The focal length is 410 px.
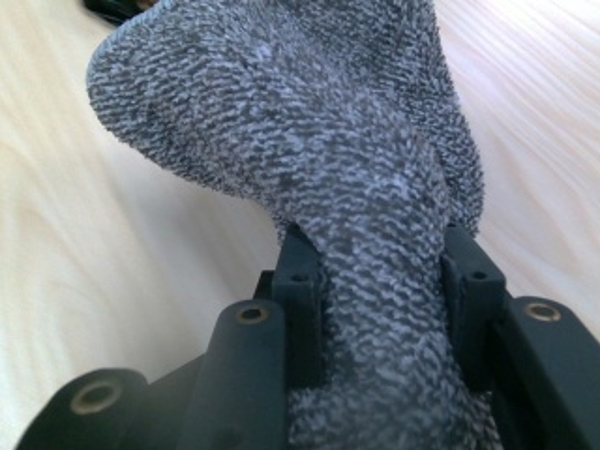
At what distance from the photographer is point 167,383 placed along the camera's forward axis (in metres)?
0.07

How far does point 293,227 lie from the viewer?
9.9cm

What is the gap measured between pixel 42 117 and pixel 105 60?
0.10 m

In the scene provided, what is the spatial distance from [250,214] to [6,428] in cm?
10.7

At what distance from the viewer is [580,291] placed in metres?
0.14

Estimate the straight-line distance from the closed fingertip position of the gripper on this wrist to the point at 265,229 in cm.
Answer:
6.4

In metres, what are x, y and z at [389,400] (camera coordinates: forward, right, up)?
(0.075, 0.017, -0.033)

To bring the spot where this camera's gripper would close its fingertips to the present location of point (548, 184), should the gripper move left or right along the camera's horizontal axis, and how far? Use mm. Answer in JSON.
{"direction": "right", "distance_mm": 88}

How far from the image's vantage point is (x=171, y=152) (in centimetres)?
12.6

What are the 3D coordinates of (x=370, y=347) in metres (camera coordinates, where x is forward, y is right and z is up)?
(0.079, 0.014, -0.024)

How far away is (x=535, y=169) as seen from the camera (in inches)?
6.67

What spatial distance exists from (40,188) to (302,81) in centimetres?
14.1

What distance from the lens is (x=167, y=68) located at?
10.4cm

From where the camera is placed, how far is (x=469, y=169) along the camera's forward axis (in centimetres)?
13.6

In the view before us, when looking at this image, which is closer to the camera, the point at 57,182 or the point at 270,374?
the point at 270,374

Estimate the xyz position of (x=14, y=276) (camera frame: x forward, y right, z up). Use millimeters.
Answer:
(165, -109, -20)

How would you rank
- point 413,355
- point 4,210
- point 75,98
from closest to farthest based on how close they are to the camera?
point 413,355
point 4,210
point 75,98

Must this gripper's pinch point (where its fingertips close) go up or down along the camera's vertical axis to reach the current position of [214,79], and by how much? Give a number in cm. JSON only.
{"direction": "up", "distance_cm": 4.0}

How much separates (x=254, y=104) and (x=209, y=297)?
0.278 feet

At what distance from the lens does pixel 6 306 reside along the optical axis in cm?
15.9

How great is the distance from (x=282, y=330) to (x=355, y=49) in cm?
9.5

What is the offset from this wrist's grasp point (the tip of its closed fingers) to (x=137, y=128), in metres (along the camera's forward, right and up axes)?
(0.014, -0.066, 0.035)

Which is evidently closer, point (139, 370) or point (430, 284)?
point (430, 284)

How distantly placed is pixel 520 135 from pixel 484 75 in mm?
39

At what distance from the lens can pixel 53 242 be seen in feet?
0.56

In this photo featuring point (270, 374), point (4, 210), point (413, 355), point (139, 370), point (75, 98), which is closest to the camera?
point (270, 374)

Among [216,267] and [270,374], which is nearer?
[270,374]
